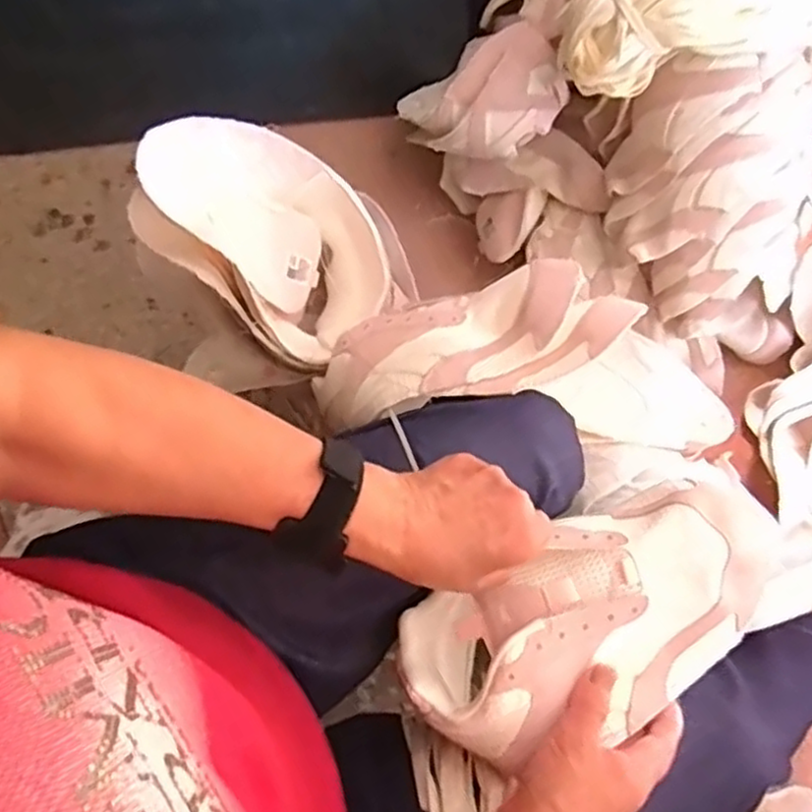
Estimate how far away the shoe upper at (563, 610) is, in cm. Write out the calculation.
Edges: (429, 725), (773, 522)
Physical span ≈ 24.7 cm
Span in pixels = √((773 - 429)² + (725 - 522)²) = 399 px
Focal length ≈ 720 px
Distance from the camera = focal length · physical span / span in pixels = 720 · 24.7 / 399 = 44.6 cm
